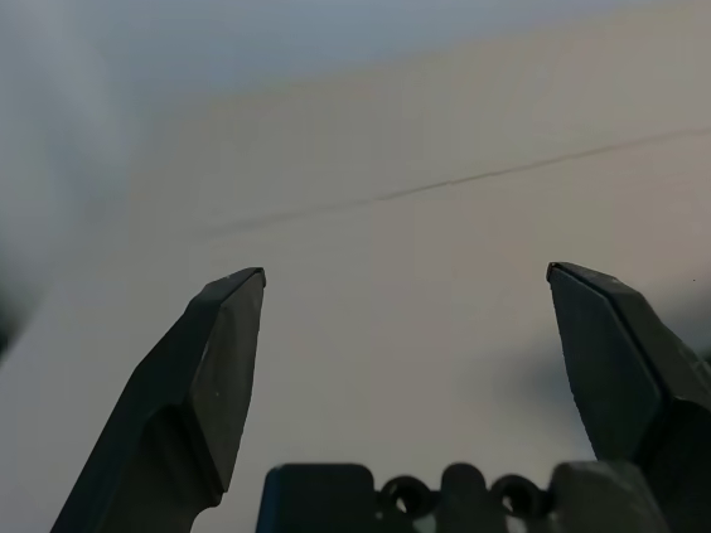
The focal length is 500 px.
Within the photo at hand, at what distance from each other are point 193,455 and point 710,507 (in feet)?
0.240

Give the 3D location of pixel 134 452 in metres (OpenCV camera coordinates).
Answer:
(-0.028, 0.023, 0.063)

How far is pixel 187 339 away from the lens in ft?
0.269

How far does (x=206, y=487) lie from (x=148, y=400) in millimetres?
19

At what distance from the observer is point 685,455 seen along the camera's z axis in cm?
7.0

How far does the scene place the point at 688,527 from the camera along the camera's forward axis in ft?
0.225

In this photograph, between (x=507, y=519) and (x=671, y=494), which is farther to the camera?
(x=671, y=494)

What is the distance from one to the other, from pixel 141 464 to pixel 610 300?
8.0 centimetres

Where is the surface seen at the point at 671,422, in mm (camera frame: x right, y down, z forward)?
(47, 23, 71)

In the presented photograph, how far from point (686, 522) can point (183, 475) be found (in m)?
0.073

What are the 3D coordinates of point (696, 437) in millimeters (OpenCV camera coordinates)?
(48, 24, 68)

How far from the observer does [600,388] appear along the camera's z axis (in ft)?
0.293

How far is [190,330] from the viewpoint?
8.4 centimetres

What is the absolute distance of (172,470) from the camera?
2.80 inches

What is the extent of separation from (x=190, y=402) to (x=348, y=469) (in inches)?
1.05

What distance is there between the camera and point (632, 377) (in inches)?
3.10

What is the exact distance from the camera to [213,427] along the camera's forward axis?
7.9 centimetres

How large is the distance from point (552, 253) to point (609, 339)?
24.1 cm

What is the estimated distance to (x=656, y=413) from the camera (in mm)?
72
